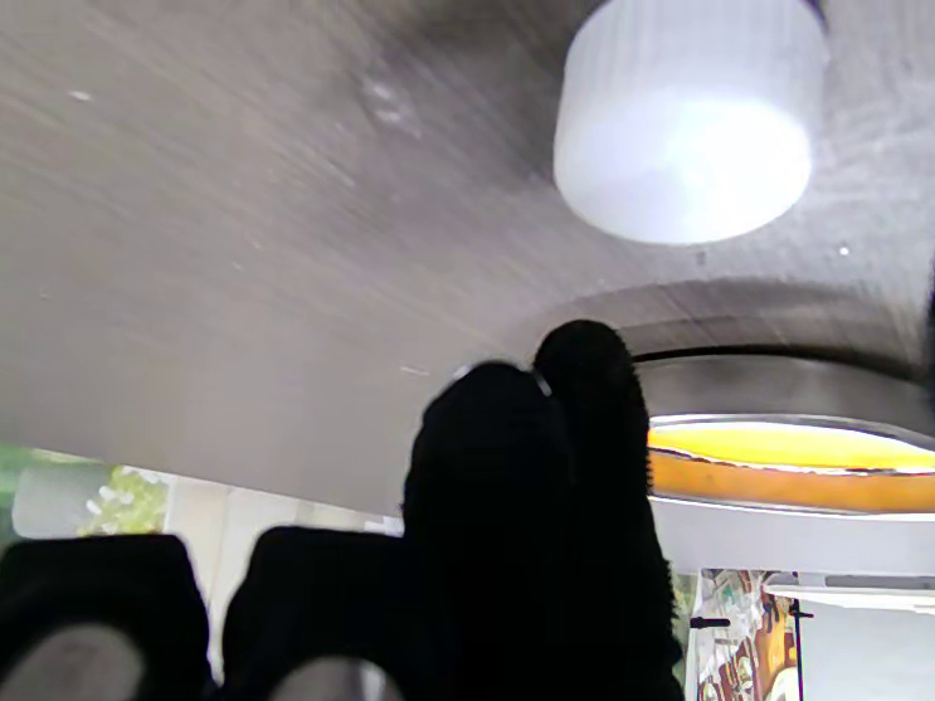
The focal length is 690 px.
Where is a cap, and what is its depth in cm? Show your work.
Pixel: (688, 121)
Edges: (556, 122), (822, 122)
Apparent span = 822 - 556 = 266 px
True span: about 3.0 cm
Depth = focal length * true span / apparent span = 690 * 3.0 / 266 = 7.8 cm
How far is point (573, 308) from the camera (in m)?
0.160
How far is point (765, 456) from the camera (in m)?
0.275
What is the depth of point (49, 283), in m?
0.167
